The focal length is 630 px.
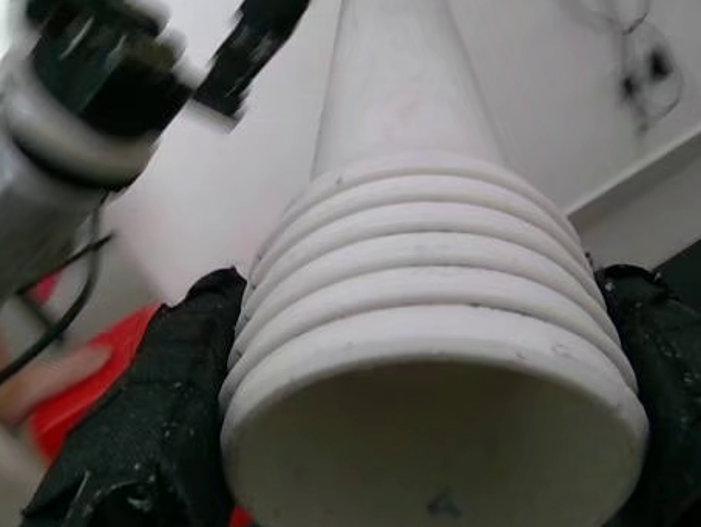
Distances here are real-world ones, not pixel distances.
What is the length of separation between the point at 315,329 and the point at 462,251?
0.056 feet

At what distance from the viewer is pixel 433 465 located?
8.6cm

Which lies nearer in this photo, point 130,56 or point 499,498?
point 499,498

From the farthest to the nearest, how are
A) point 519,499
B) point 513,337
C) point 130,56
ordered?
1. point 130,56
2. point 519,499
3. point 513,337

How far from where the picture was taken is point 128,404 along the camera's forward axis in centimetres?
6.8

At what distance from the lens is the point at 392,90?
0.10 meters

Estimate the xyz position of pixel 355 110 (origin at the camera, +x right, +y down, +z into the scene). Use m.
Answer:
(0.001, -0.025, 0.101)

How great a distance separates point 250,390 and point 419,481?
32 mm

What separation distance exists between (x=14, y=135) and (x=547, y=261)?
0.22 meters

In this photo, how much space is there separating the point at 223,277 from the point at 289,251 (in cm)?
2.3

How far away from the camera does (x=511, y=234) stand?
7.0 centimetres

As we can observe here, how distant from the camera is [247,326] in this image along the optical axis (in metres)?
0.07

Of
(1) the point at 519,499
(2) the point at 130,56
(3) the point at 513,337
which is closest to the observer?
(3) the point at 513,337

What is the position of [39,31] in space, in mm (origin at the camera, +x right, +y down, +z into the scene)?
(-107, -80, 214)

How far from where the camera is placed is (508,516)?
0.08m

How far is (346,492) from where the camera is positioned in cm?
8.4

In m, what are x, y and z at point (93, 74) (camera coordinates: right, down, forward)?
(-0.089, -0.065, 0.217)

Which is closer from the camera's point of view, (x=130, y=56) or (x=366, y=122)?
(x=366, y=122)

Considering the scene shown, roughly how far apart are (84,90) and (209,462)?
18.8 centimetres

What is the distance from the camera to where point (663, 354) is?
72 mm

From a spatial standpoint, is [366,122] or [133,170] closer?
[366,122]

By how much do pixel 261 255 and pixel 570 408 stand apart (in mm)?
43

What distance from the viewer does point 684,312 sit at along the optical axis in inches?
3.14
